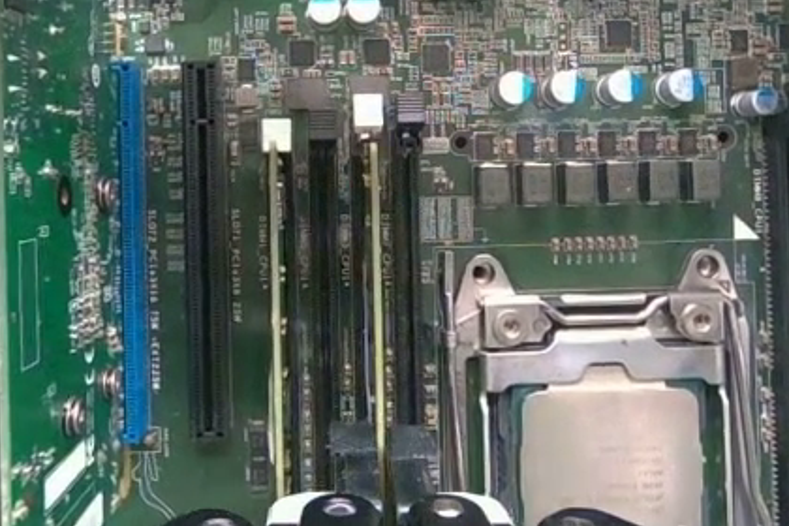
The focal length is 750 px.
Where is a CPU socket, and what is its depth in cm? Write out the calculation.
Position in the image: (607, 446)
Opposite edges: (449, 415), (753, 410)
Size in the image = √((753 − 449)² + (415 − 410)²) = 304 px
True size ≈ 7.6 cm
Depth = focal length × true size / size in the image = 750 × 7.6 / 304 = 18.8 cm
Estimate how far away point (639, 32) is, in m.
0.19
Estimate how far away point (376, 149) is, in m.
0.18
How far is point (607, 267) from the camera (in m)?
0.18
